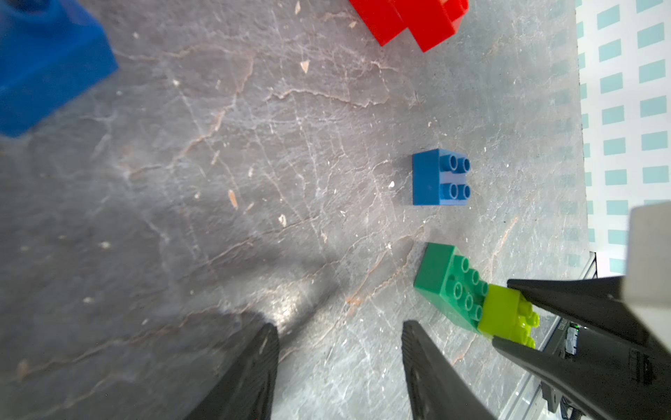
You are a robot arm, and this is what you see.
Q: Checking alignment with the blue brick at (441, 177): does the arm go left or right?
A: right
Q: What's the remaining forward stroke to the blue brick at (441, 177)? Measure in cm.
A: about 7.1 cm
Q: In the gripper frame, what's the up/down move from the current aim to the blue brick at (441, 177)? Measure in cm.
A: up: 3.8 cm
